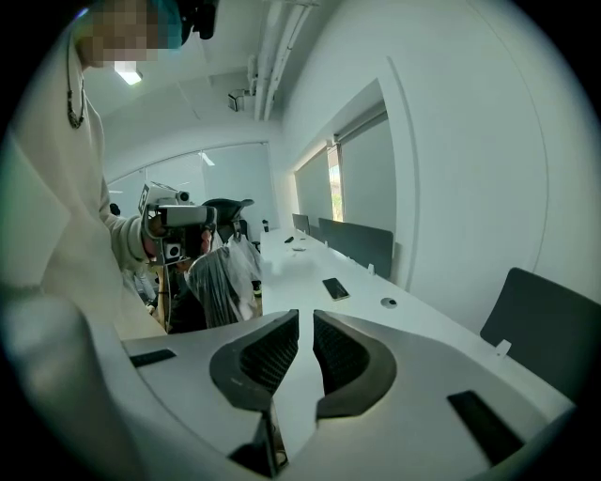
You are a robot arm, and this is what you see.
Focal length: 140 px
Q: Less than 6 m from the camera: is that where the spot at 285,206 is? Write 1 for yes and 0 for no.
A: 1
Q: Camera-to-spot at 355,349 range, in m?
A: 0.06 m
Q: What depth does the camera see the spot at 188,182 at, in m?
A: 1.91 m
Q: is the spot at 347,194 more distant from the lens than the spot at 208,279
Write 1 for yes and 0 for no.
A: 1
Q: Distance from the spot at 285,206 to the spot at 425,172, in m?
A: 2.29 m
Q: Give an estimate of the distance between the spot at 347,194 and the spot at 208,279. Use m.
A: 1.23 m
Q: how far is the spot at 355,349 from the spot at 235,160 in real life
Use m.
A: 2.75 m
